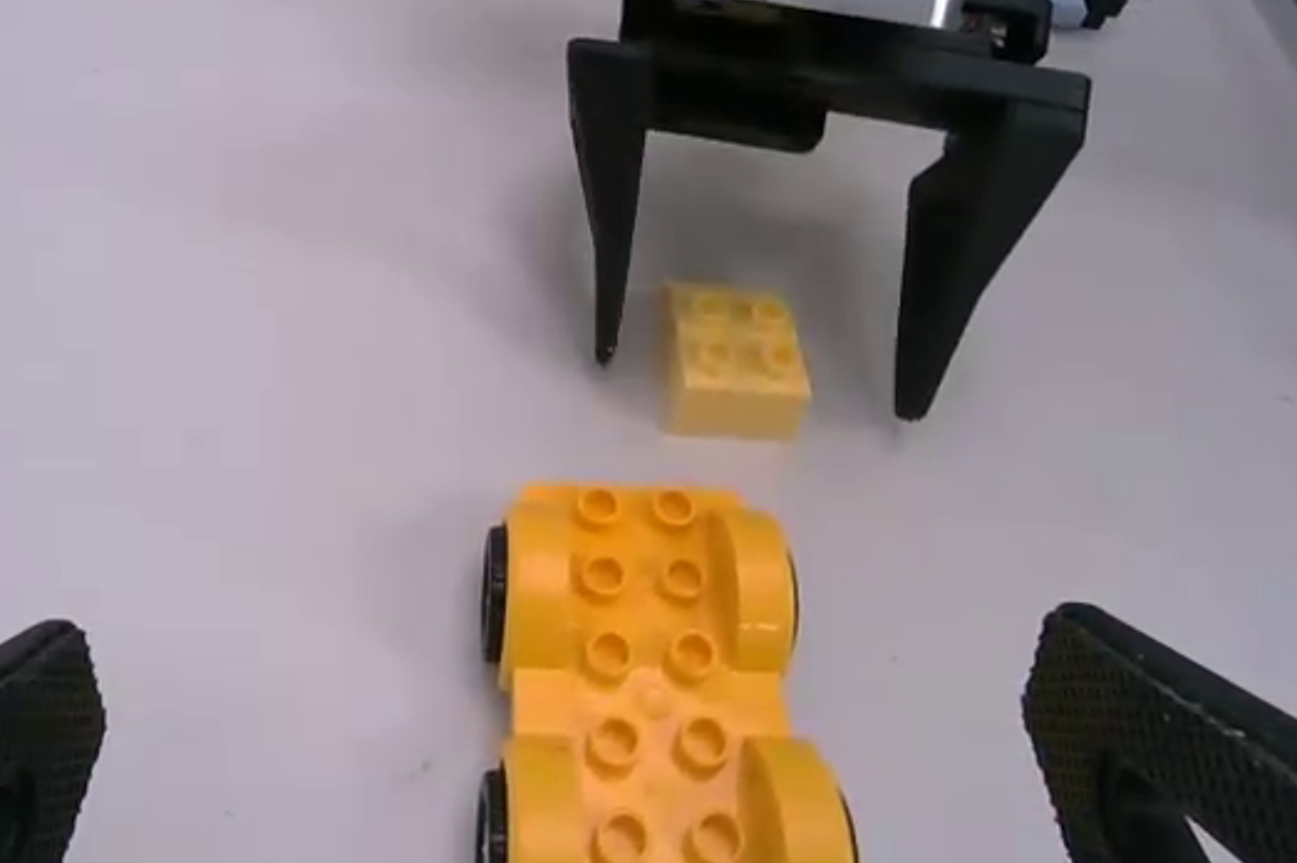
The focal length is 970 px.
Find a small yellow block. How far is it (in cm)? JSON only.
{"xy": [740, 370], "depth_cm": 24.0}
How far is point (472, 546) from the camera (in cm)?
21.7
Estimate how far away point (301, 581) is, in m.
0.21
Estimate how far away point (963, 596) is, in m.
0.23
